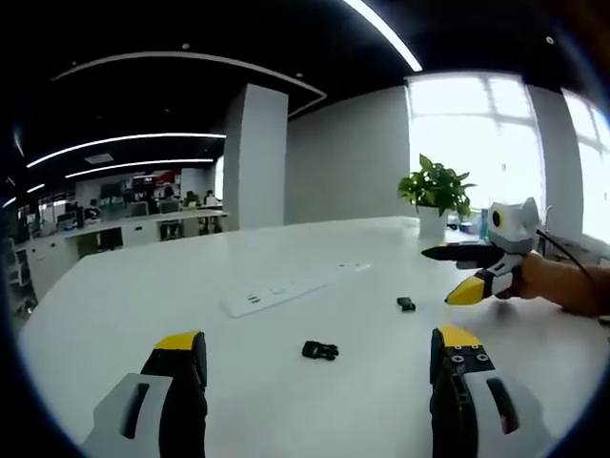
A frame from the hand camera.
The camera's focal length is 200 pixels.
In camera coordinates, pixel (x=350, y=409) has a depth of 10.4 centimetres.
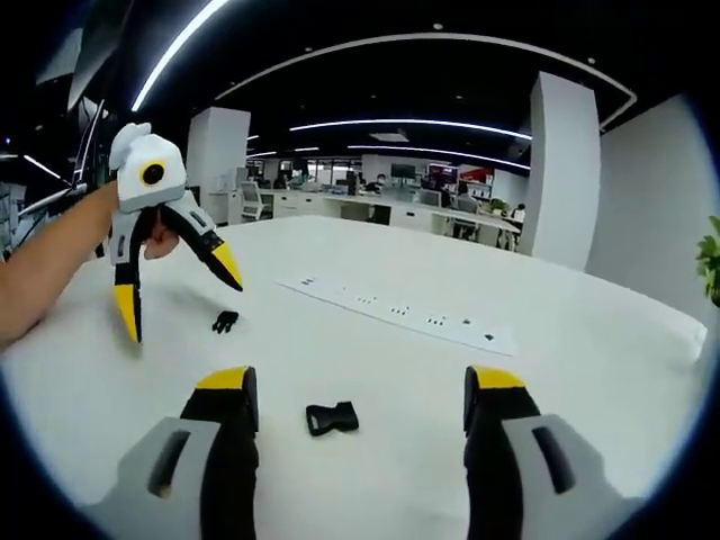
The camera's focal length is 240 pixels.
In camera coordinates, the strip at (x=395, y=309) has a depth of 26.5 centimetres.
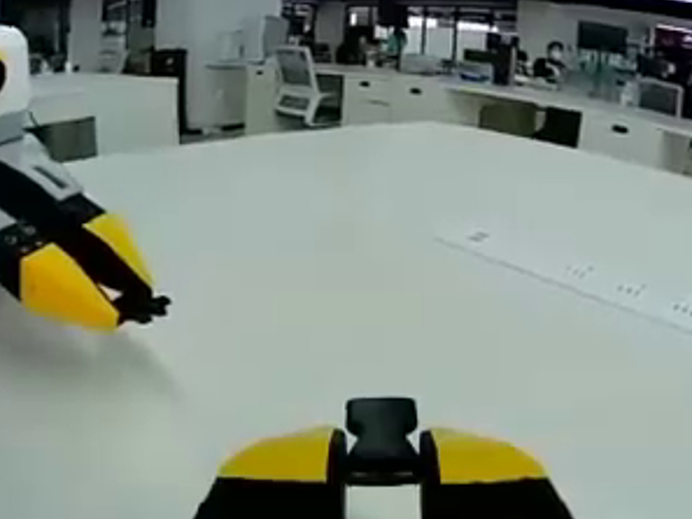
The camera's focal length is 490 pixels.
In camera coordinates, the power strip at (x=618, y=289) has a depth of 30.4 centimetres.
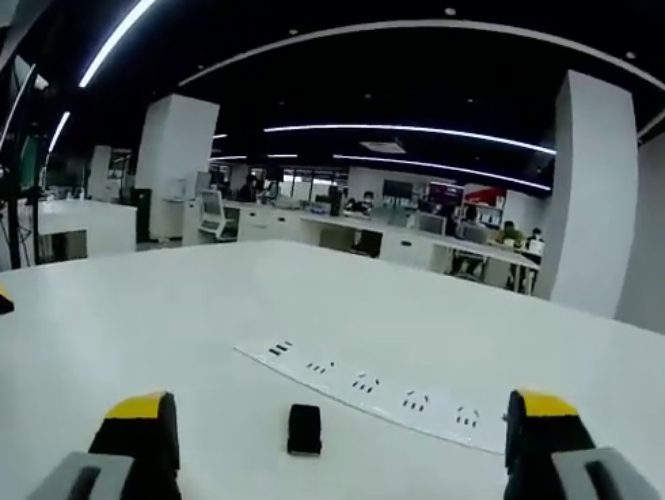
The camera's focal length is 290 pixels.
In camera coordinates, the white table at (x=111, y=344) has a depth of 19.7 centimetres.
